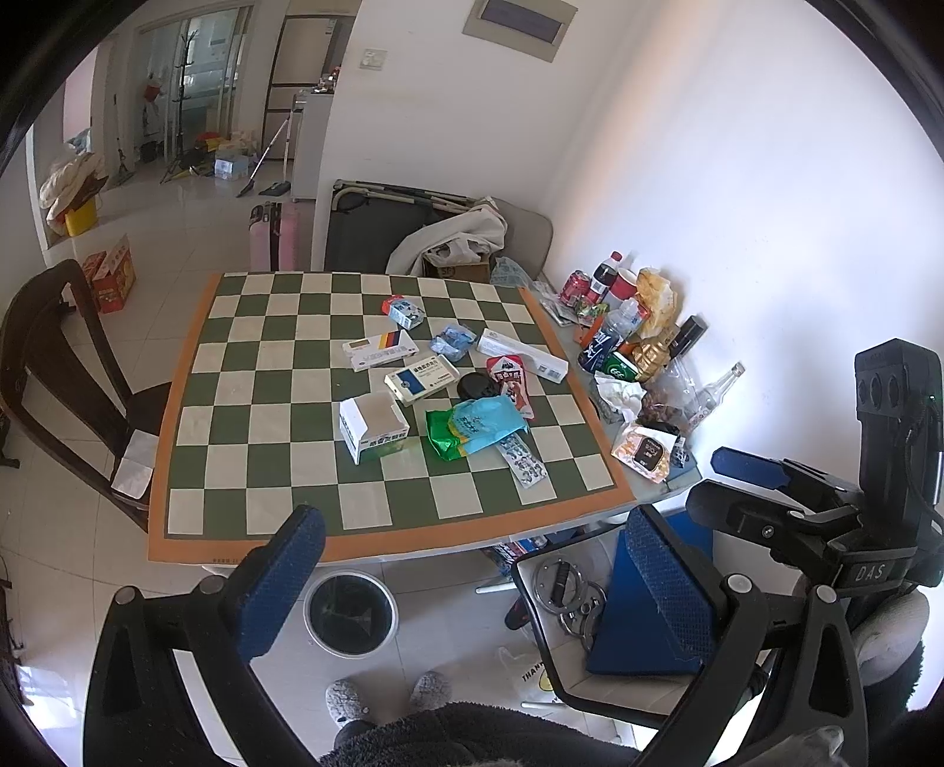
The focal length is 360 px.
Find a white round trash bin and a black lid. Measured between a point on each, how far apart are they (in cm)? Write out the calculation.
White round trash bin: at (352, 616), depth ≈ 93.9 cm
Black lid: at (473, 384), depth ≈ 73.8 cm
Gap across the image ≈ 78.6 cm
Depth gap = 93.9 - 73.8 = 20.1 cm
Total distance = sqrt(gap across the image^2 + depth gap^2) = sqrt(78.6^2 + 20.1^2) = 81.1 cm
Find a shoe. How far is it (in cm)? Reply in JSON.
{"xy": [434, 691], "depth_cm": 88.7}
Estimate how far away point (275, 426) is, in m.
0.551
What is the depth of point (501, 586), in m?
1.013
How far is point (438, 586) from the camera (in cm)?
115.4
